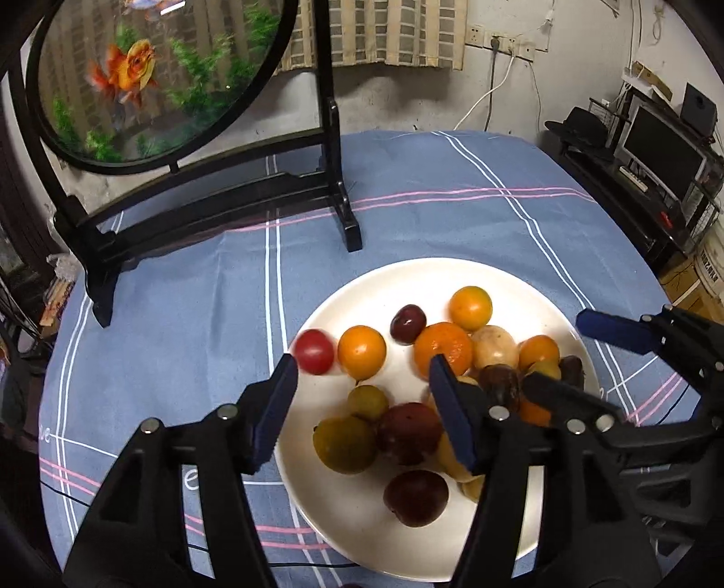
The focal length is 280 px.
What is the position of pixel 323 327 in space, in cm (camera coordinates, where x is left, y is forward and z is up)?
(2.9, 20.6, -3.1)

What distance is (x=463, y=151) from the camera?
393mm

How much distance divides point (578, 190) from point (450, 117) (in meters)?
0.68

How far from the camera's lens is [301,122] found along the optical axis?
0.80m

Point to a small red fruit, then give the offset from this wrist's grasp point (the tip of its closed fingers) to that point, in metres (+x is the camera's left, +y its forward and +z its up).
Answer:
(315,352), offset (0.031, 0.049, -0.009)

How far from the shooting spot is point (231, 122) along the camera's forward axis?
21.2cm

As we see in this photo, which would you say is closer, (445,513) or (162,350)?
(445,513)

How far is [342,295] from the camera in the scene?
0.22m

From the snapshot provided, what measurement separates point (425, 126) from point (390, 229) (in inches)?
31.97

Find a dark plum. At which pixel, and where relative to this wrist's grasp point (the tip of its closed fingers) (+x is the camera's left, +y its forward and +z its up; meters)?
[408, 324], offset (-0.036, 0.075, 0.006)

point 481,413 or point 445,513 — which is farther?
point 445,513

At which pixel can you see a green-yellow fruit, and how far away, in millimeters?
(346, 446), 145 millimeters

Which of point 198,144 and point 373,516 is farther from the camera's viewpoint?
point 198,144

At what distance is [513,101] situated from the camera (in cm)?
79.8

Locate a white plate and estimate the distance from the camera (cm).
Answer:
(453,276), 23.6 cm

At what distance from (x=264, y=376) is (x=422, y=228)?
0.726 ft

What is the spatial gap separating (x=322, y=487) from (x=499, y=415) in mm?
133

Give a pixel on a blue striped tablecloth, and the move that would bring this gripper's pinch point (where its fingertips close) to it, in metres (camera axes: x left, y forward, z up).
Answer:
(190, 317), offset (0.170, 0.108, 0.004)

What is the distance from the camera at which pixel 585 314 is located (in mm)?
127

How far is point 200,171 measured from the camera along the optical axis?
0.23 meters

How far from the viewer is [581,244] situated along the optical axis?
276 millimetres

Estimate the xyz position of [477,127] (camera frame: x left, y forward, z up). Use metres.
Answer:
(-0.439, 0.868, 0.607)
